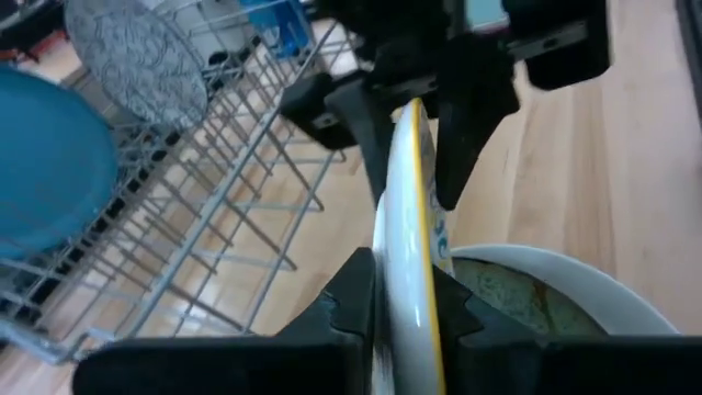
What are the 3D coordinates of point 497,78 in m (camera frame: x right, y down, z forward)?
(0.071, -0.061, 0.176)

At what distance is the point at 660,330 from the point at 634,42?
35.2 centimetres

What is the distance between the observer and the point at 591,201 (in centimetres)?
30.0

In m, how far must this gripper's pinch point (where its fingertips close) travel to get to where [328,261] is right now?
0.257

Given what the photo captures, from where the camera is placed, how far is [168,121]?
57.8cm

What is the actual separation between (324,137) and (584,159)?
24.4 centimetres

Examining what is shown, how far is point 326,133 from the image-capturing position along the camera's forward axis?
25.8 centimetres

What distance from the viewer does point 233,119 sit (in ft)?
1.988

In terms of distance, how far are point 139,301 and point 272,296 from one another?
0.184m

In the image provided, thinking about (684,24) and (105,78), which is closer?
(684,24)

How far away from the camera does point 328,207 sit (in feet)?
1.335

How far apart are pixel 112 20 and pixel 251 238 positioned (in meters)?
0.352

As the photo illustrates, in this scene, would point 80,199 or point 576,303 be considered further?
point 80,199

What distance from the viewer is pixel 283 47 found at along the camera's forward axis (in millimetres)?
686

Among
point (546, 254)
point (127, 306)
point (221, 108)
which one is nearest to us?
point (546, 254)

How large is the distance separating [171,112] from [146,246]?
223 millimetres

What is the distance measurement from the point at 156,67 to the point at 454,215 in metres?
0.467

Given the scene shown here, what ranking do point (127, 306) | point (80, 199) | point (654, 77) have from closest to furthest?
point (654, 77) < point (127, 306) < point (80, 199)

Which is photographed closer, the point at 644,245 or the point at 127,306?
the point at 644,245

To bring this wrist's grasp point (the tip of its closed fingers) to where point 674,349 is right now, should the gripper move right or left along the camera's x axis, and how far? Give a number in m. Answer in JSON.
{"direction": "right", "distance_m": 0.022}

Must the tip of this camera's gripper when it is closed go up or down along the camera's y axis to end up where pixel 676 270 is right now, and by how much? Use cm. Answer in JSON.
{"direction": "down", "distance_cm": 3.0}

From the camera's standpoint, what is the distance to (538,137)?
361 millimetres

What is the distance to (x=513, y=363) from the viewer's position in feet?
0.135

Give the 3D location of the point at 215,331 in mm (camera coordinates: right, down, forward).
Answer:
(-139, 132, 355)

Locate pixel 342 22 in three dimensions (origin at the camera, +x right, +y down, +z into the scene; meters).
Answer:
(-0.006, -0.099, 0.197)

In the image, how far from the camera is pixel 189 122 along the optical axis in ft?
1.855

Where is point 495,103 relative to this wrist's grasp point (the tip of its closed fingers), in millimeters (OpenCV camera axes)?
(65, -71, 79)
